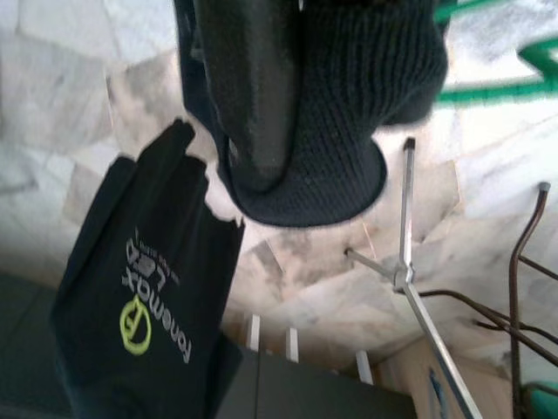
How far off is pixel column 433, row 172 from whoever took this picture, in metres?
1.009 metres
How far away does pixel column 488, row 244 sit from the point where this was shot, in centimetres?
118.8 centimetres
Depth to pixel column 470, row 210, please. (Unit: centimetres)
109.5 centimetres
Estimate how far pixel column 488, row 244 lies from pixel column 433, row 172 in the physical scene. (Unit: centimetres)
39.9 centimetres
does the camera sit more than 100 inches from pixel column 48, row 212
no
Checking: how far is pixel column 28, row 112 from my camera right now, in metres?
0.922 metres
